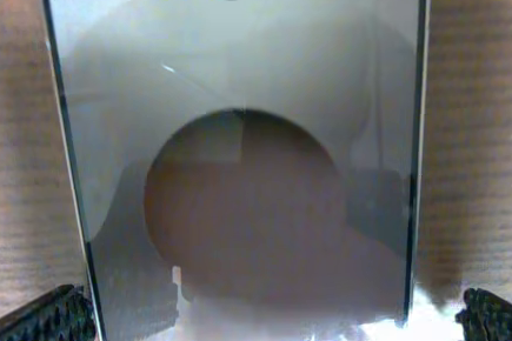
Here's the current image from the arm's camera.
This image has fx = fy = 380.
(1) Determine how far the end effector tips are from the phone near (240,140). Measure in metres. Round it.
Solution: 0.04m
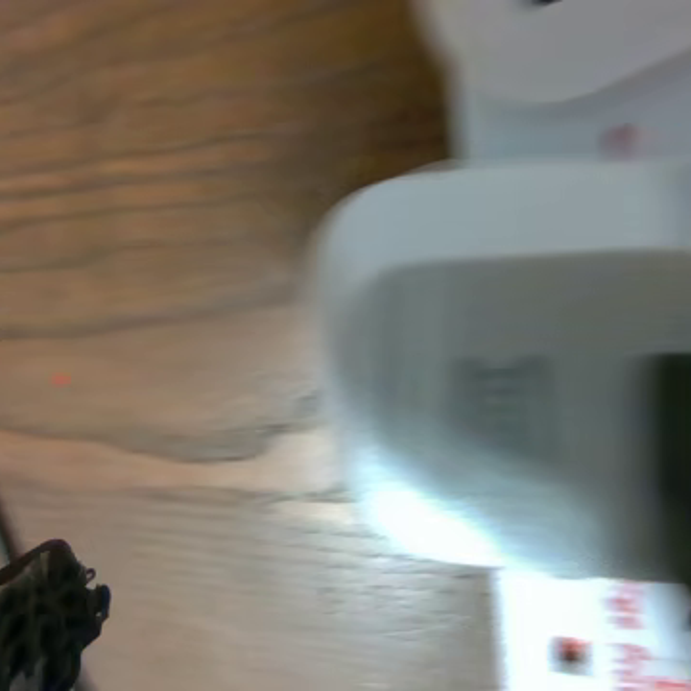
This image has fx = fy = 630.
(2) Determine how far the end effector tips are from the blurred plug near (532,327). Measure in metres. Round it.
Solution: 0.05m
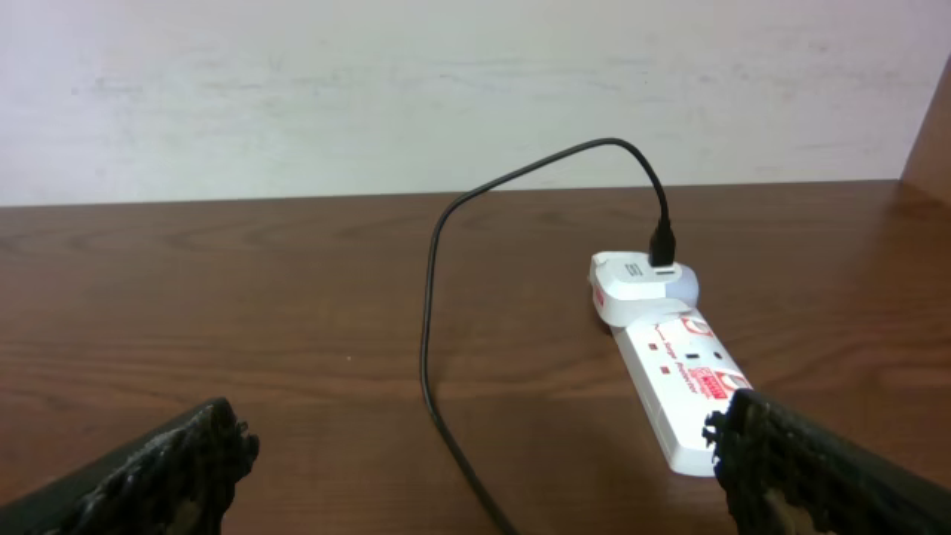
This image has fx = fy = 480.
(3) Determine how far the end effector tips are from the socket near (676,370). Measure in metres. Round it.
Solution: 0.25m
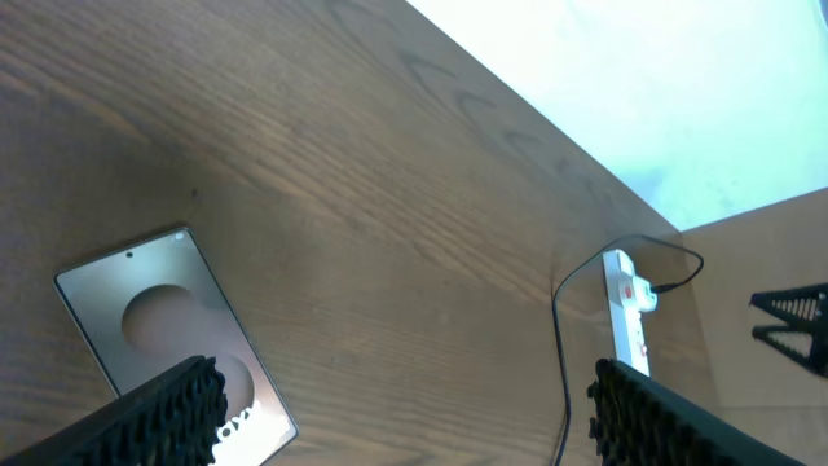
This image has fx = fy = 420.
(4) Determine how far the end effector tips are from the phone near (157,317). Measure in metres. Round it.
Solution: 0.23m
